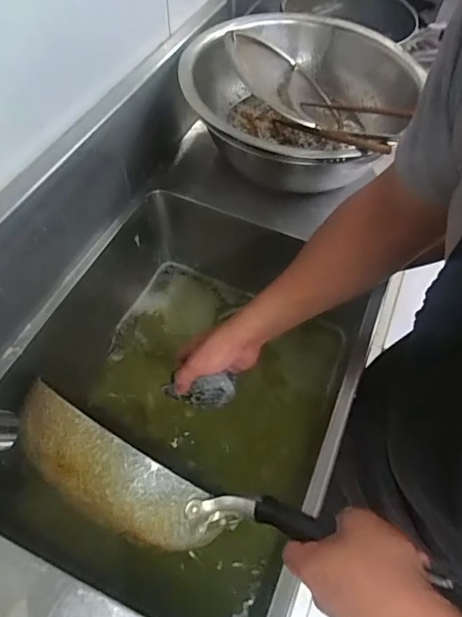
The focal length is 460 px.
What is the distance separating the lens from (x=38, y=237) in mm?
517

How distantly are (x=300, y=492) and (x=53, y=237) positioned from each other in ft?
1.57

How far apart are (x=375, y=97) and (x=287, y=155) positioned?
27.4cm

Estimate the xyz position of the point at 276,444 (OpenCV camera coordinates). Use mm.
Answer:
(67, 194, 696)

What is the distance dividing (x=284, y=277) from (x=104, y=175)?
0.27 metres

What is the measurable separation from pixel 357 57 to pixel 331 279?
43.6 cm

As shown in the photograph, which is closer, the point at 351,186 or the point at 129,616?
the point at 129,616

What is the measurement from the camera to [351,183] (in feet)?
2.13

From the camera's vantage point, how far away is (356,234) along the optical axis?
46.7cm

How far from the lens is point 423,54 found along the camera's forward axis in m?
0.89

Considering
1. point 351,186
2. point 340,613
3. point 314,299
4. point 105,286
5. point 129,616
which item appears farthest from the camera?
point 105,286

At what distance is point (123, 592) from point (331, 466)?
307 mm

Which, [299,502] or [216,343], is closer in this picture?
[216,343]

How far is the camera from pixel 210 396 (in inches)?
23.77

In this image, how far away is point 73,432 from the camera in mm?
451

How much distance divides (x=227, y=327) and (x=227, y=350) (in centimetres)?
2.9

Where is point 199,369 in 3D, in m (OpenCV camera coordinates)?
(-0.038, 0.072, 0.583)

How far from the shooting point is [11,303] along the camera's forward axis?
20.92 inches

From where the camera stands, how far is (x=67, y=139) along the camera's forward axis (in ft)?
1.70

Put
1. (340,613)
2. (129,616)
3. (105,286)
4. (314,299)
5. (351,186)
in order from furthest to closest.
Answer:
(105,286) → (351,186) → (314,299) → (129,616) → (340,613)

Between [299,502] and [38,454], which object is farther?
[299,502]

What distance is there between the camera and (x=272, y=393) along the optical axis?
0.72m

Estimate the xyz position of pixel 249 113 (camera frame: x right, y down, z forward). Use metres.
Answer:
(0.031, -0.319, 0.719)
